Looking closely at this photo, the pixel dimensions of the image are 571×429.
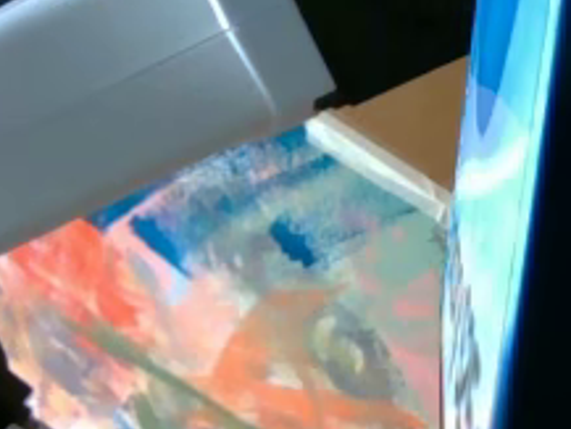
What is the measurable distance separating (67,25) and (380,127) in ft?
2.05

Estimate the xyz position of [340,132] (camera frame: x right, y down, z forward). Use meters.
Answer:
(0.057, -0.078, 0.847)

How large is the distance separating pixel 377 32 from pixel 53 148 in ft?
0.30

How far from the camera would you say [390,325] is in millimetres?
958

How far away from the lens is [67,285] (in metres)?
1.07

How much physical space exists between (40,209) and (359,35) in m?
0.10

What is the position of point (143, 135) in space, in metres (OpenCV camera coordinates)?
(-0.035, -0.019, 0.231)

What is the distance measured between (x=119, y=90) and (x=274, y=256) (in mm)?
735

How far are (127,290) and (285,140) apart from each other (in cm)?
29.8

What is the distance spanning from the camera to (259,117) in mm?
221

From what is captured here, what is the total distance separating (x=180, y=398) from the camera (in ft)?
3.68

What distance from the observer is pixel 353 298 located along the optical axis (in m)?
0.95

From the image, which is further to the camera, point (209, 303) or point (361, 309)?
point (209, 303)

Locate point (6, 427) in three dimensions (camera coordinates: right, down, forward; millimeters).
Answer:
(-99, 78, 325)

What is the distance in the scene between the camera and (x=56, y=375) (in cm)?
116.1

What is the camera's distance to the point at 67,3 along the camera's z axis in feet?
0.72

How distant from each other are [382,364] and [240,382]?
0.19 meters

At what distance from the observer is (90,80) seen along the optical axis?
226mm

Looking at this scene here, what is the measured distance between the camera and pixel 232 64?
216 millimetres
